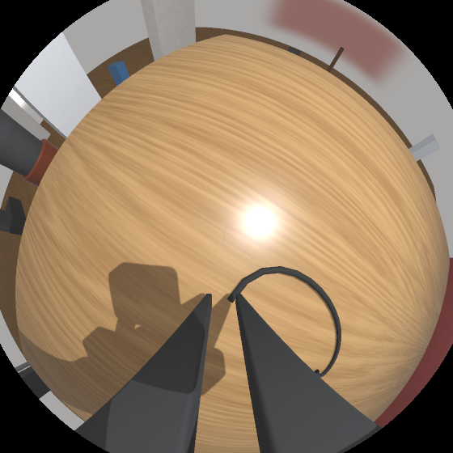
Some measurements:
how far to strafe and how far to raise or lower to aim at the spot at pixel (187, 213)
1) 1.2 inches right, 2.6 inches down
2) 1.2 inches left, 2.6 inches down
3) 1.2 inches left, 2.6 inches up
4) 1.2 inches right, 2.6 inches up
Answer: 3
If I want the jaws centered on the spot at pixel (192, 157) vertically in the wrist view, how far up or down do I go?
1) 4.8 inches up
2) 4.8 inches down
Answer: 1
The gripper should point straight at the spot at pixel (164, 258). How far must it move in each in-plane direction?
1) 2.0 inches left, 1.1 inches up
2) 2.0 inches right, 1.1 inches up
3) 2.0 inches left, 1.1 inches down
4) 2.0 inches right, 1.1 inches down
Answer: 1
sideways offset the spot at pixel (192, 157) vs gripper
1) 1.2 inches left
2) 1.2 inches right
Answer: 1
